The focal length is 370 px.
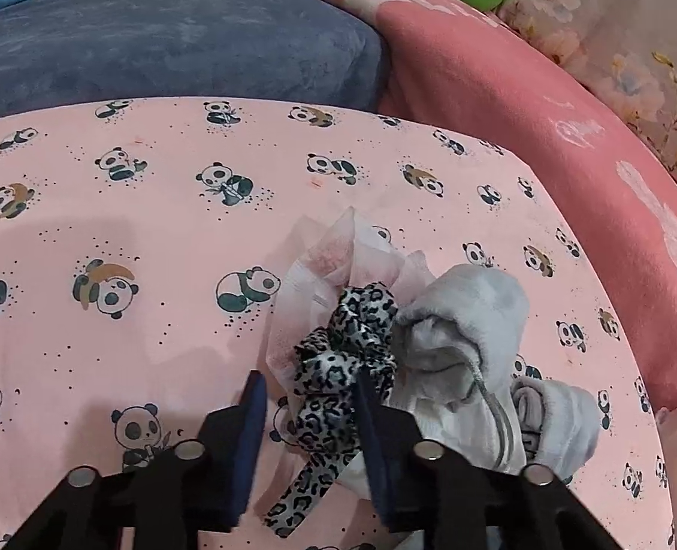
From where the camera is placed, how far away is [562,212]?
400 mm

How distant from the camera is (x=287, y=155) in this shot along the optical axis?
0.765 feet

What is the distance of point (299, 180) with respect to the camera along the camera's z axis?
0.732 feet

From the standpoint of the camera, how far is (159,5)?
37.8cm

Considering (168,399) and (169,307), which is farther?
(169,307)

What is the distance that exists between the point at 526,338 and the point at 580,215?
0.27 metres

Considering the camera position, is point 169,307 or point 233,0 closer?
point 169,307

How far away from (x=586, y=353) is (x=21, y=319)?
35.9cm

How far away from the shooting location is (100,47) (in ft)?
0.87

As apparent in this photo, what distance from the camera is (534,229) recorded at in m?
0.29

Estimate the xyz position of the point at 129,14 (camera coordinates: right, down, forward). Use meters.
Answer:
(-0.267, -0.352, 0.339)

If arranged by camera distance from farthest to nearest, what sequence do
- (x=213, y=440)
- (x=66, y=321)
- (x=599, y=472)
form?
(x=599, y=472)
(x=66, y=321)
(x=213, y=440)

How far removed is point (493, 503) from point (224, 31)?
0.49m

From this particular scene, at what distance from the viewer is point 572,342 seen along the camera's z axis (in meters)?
0.23

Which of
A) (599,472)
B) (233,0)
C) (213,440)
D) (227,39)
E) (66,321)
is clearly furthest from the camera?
(233,0)

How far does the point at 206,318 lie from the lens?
15.7cm

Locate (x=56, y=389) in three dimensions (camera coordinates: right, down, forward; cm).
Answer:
(-11.7, 4.7, 11.5)

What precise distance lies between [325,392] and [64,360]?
0.371 feet

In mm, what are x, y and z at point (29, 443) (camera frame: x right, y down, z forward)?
(-125, 68, 98)

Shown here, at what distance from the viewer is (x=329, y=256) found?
0.17 m

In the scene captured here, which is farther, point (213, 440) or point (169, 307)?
point (169, 307)

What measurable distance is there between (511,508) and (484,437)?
7.3 centimetres

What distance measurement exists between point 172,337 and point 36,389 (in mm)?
69
